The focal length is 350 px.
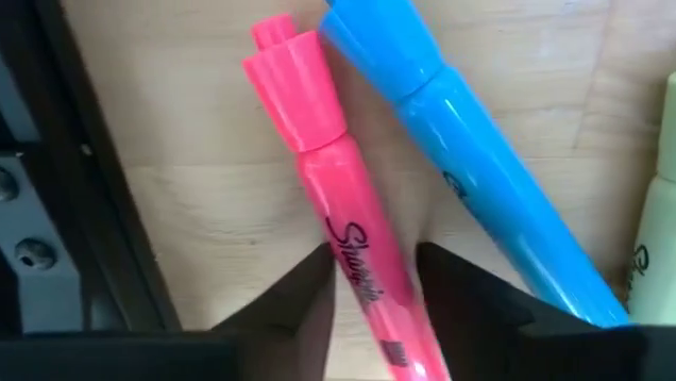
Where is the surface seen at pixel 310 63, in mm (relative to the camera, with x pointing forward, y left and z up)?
(71, 6, 26)

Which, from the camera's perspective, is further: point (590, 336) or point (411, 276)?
point (411, 276)

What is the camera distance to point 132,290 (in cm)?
10.0

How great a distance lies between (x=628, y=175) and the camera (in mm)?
87

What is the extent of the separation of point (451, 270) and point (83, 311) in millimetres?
92

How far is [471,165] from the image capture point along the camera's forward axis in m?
0.075

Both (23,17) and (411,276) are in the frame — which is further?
(411,276)

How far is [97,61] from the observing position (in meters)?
0.080

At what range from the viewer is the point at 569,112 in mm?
81

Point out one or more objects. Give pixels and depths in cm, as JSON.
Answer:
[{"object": "blue marker", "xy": [477, 159], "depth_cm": 7.4}, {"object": "pink marker", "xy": [339, 201], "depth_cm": 8.2}]

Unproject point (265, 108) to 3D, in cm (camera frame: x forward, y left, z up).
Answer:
(8.1, 1.7, 1.9)

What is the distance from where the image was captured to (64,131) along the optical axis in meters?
0.078

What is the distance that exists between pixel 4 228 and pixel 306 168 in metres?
0.070

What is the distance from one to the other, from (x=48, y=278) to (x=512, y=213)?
4.41 inches

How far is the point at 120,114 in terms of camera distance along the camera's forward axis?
0.086m

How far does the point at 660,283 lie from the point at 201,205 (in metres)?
0.125

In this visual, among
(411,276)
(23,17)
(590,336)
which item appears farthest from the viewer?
(411,276)

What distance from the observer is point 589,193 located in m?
0.090
